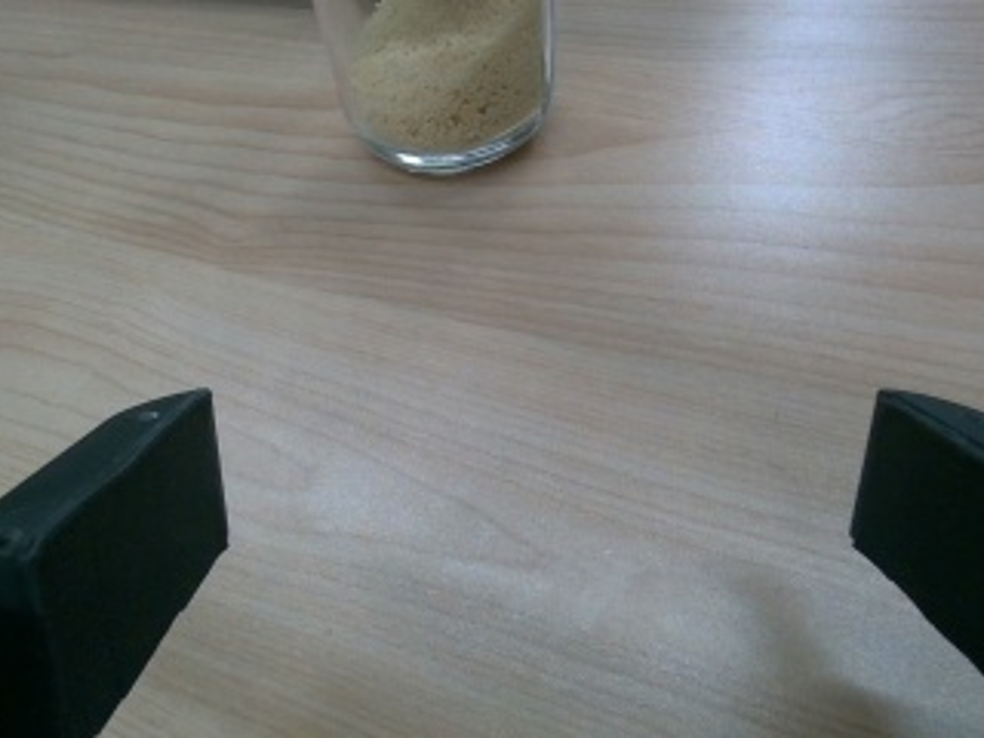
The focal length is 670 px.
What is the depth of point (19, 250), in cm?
18.9
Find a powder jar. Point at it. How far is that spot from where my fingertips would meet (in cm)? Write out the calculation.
Where the fingertips would meet: pixel (534, 407), depth ~ 11.2 cm
Powder jar: pixel (441, 59), depth ~ 15.8 cm
Ahead = object depth - fingertip depth = 15.8 - 11.2 = 4.6 cm
Right of the fingertips ~ -1.8 cm
Down from the fingertips ~ -8.0 cm
Distance = sqrt(ahead**2 + right**2 + down**2) = sqrt(4.6**2 + (-1.8)**2 + (-8.0)**2) = 9.4 cm
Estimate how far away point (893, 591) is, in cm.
11.2
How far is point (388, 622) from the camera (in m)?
0.117
